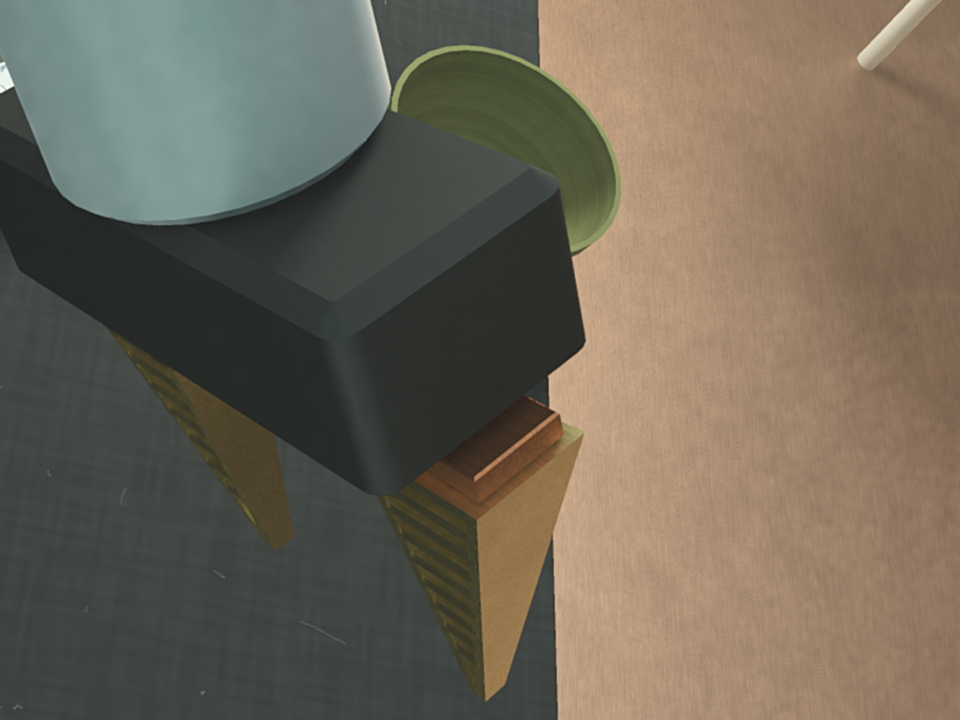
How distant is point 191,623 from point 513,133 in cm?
32.7

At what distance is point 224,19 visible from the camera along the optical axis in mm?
244

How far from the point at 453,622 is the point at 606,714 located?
3.738ft

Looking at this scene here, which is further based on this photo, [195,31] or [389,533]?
[389,533]

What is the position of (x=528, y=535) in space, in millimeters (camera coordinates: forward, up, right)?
(293, -33, 9)

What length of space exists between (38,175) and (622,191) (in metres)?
1.525

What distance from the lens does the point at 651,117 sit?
1884 mm

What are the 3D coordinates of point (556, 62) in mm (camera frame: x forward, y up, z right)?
(1858, 351, 90)

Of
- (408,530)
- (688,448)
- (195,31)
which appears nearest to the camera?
(195,31)

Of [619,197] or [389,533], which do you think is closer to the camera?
[389,533]

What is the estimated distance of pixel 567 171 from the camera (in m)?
0.816

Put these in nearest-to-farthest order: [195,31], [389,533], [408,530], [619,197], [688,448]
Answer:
1. [195,31]
2. [408,530]
3. [389,533]
4. [619,197]
5. [688,448]

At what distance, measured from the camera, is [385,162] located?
272mm

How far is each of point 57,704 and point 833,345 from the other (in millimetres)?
1370

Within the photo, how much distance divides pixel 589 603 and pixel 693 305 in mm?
419

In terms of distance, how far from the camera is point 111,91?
24.9 centimetres

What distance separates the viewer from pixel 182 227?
0.879 ft

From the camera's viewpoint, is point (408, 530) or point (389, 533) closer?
point (408, 530)

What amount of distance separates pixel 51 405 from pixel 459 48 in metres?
0.280

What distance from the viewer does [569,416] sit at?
158.6 centimetres

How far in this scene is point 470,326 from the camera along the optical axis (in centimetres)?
26.0

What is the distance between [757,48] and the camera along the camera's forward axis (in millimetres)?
2053

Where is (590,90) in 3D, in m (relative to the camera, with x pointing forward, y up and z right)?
(1.860, 0.318, 0.131)
